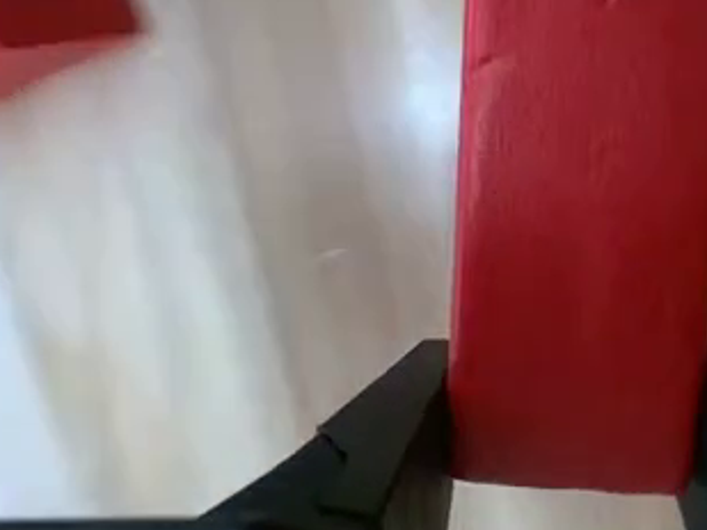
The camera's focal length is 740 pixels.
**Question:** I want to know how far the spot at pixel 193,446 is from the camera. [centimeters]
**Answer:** 15.2cm

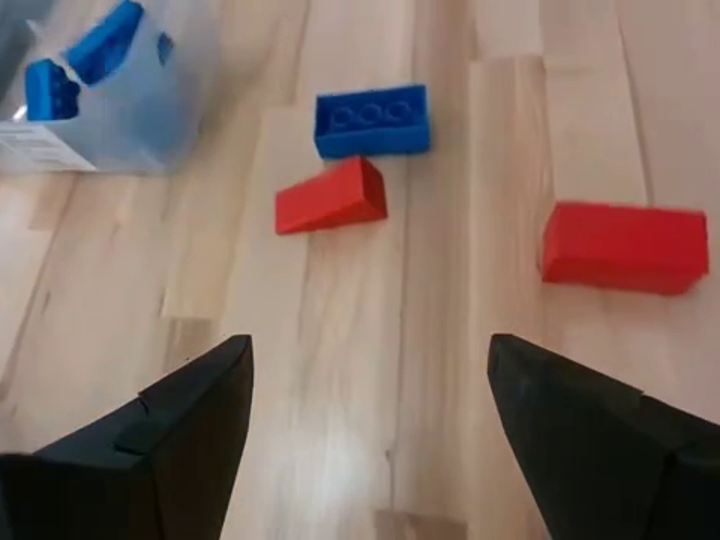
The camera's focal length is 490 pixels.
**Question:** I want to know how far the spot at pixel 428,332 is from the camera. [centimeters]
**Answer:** 24.4cm

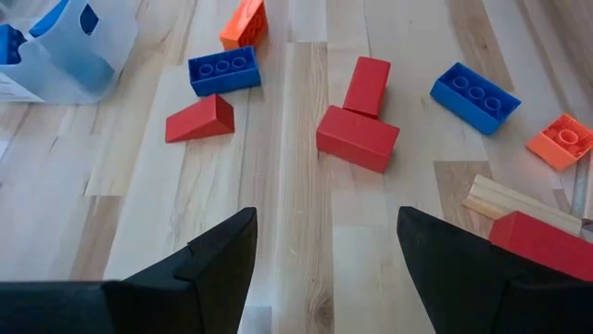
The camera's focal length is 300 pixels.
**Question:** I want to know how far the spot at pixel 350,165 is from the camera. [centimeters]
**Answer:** 25.7cm

